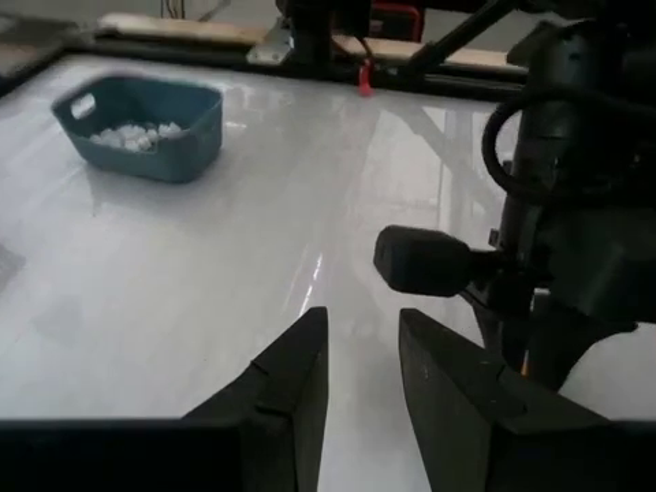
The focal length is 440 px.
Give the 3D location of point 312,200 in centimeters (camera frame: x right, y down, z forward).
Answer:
(-1.5, -4.3, 41.9)

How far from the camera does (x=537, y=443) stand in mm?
50

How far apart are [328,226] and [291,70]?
0.30 m

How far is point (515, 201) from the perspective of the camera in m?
0.22

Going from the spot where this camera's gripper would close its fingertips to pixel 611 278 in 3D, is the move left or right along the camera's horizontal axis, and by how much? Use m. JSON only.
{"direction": "right", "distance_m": 0.095}

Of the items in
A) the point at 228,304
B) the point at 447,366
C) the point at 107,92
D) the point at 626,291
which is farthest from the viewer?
the point at 107,92

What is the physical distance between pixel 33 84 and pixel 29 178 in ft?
0.72

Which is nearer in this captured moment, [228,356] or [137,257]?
[228,356]

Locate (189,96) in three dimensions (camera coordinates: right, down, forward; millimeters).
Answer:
(-145, -156, 462)

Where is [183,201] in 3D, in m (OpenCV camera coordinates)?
(-0.135, -0.041, 0.412)

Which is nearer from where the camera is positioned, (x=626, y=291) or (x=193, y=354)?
(x=626, y=291)

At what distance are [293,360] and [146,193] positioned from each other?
1.272 ft

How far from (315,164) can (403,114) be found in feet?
0.50

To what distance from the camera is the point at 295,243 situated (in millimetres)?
376

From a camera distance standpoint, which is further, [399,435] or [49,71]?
[49,71]

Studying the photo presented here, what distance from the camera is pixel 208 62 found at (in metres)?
0.61

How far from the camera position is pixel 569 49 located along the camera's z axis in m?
0.20

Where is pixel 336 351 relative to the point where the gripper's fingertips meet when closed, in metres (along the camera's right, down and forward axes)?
(-0.003, 0.052, 0.193)

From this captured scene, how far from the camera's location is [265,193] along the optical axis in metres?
0.42

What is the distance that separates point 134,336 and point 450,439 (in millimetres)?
282

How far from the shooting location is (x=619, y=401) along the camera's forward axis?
28.2 centimetres

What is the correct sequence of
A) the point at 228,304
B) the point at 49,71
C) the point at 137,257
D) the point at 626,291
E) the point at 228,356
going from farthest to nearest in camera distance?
1. the point at 49,71
2. the point at 137,257
3. the point at 228,304
4. the point at 228,356
5. the point at 626,291

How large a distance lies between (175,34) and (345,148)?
0.38 m

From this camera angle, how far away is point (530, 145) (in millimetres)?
212

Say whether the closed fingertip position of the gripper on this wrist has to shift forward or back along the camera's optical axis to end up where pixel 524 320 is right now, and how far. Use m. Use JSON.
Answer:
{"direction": "forward", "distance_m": 0.111}

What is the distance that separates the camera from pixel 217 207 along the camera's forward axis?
16.09 inches

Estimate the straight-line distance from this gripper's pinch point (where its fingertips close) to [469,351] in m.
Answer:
0.03
